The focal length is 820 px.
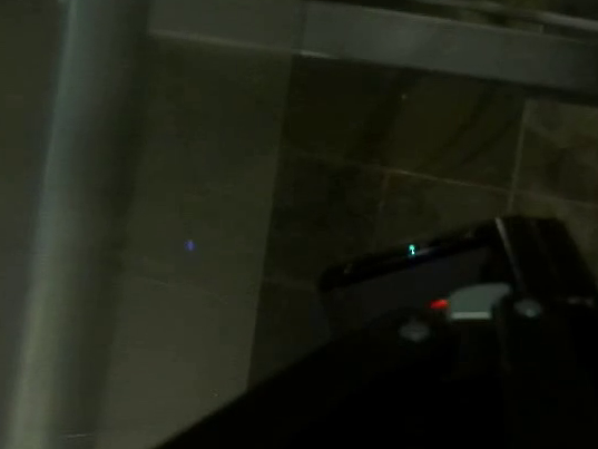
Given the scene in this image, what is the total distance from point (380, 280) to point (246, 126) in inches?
2.42

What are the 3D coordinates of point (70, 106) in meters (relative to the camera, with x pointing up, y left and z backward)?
(0.030, 0.056, -0.210)

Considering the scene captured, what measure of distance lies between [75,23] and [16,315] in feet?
0.241

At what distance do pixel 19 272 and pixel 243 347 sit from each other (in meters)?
0.057

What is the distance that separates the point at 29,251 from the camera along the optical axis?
8.25 inches

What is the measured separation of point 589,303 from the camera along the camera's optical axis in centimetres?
12.7

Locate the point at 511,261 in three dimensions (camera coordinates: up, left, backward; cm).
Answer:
(-0.7, -3.9, -14.6)

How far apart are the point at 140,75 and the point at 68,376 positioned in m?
0.078

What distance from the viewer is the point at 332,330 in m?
0.177

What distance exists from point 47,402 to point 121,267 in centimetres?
3.7

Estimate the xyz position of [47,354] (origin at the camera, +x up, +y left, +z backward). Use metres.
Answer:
(-0.032, 0.061, -0.212)

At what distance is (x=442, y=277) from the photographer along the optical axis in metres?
0.171

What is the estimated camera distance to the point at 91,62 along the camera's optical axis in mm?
211

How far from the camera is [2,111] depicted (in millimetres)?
207

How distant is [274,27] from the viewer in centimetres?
21.3

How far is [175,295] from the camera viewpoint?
213mm

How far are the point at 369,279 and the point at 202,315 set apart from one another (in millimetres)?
55

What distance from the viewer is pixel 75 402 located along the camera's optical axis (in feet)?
0.702
